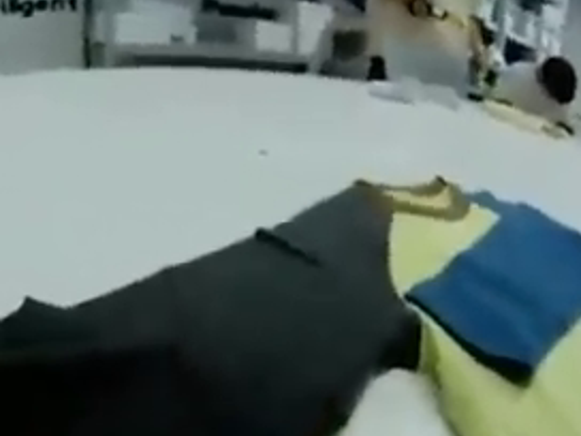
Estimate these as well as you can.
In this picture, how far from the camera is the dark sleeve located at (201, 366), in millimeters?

166 millimeters

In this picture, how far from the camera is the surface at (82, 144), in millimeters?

400 millimeters

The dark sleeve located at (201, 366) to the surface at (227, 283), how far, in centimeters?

7.1 centimeters

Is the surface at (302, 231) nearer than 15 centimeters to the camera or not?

no

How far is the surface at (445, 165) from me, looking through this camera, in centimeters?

56.2 centimeters

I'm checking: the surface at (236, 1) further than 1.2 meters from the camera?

yes

